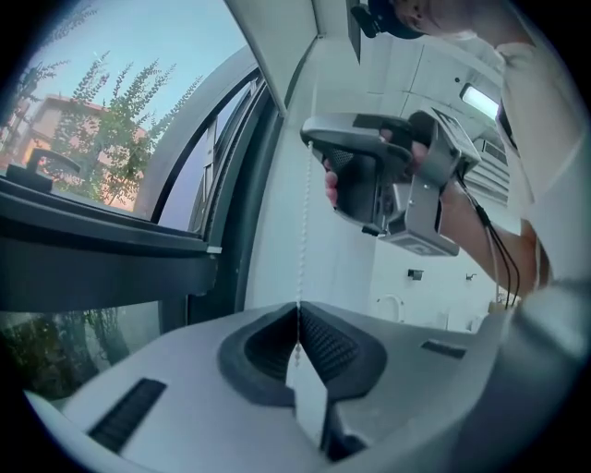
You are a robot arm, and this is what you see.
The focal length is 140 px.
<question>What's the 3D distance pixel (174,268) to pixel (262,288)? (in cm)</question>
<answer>Roughly 15.9 cm.</answer>
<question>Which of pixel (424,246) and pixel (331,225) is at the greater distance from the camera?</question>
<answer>The farther one is pixel (331,225).</answer>
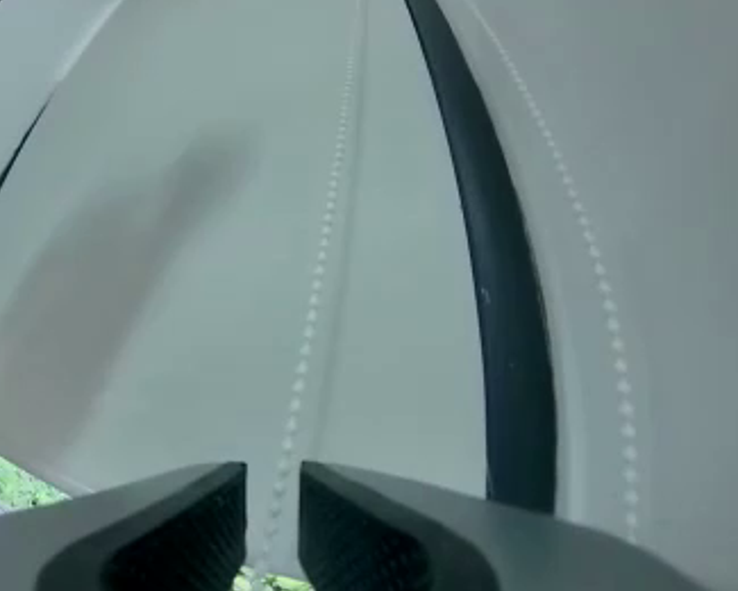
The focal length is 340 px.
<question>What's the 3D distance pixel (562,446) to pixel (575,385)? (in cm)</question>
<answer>Roughly 3.4 cm.</answer>
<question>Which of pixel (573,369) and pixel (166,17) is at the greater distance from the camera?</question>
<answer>The farther one is pixel (166,17).</answer>
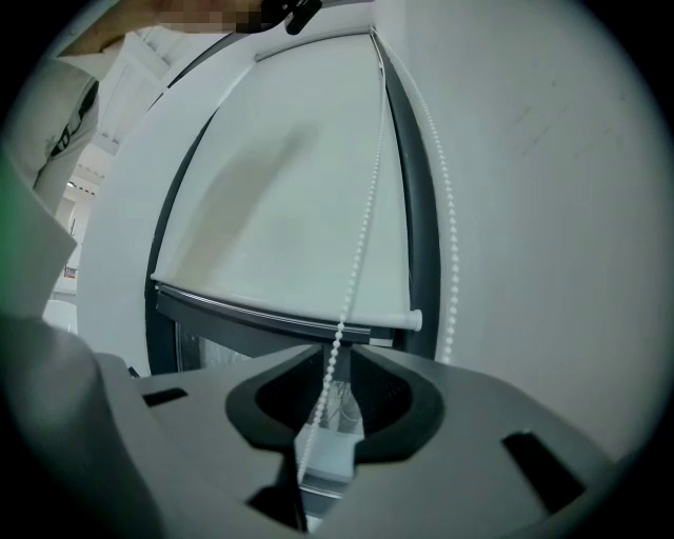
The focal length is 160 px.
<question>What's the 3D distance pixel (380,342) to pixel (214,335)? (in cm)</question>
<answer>Roughly 35.6 cm.</answer>
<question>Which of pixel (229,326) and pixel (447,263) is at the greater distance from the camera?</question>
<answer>The farther one is pixel (229,326).</answer>
